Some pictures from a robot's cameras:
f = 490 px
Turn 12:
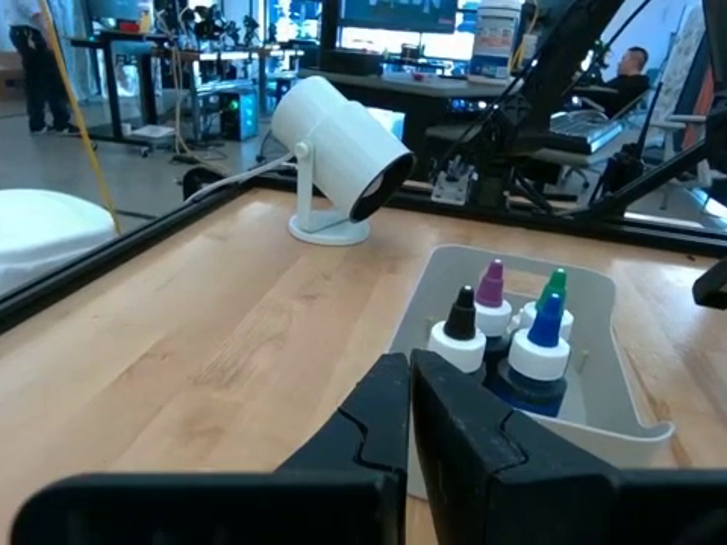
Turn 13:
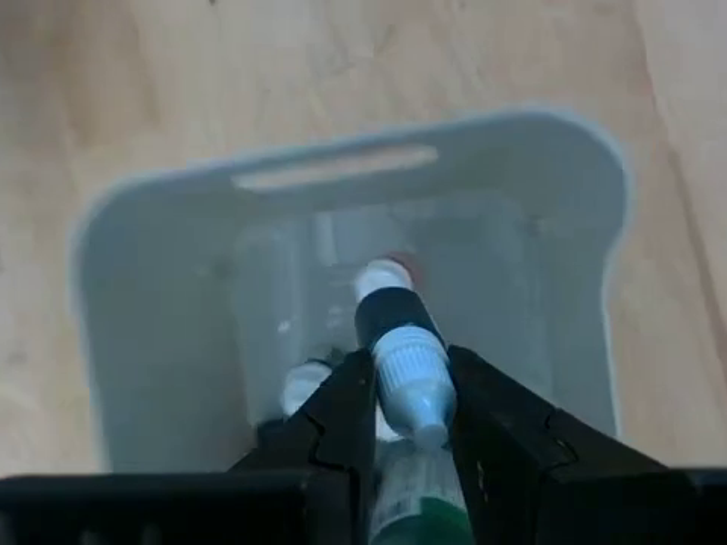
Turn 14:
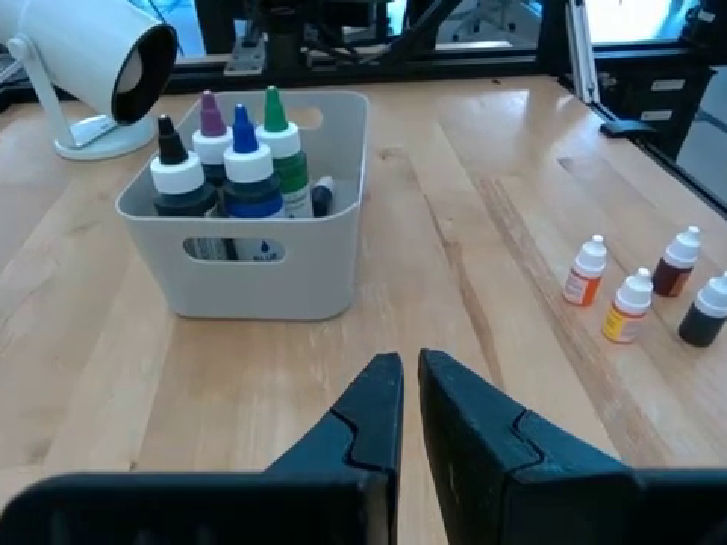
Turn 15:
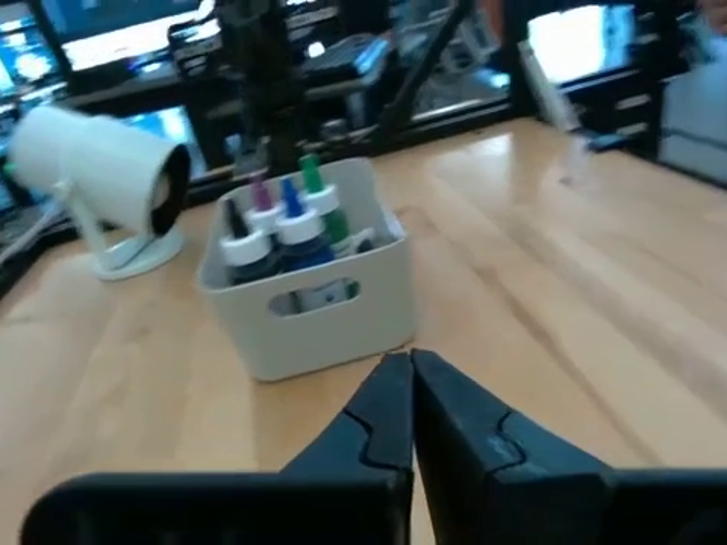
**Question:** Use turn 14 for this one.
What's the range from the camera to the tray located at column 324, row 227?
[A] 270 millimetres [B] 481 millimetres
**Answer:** [A]

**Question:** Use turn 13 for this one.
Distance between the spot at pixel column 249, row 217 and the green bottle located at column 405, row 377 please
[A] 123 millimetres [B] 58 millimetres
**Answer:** [A]

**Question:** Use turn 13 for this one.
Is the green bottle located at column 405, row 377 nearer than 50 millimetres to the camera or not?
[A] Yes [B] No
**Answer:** [B]

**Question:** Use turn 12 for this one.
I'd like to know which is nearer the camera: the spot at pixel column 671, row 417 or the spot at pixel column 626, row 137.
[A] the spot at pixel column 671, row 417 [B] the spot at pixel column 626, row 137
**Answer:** [A]

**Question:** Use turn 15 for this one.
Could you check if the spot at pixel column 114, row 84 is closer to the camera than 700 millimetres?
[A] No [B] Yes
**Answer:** [A]

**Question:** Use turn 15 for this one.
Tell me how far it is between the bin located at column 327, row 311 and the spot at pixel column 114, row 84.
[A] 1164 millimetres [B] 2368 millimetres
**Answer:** [A]

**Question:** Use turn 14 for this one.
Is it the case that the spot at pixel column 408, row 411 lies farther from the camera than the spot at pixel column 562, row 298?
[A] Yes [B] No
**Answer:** [B]

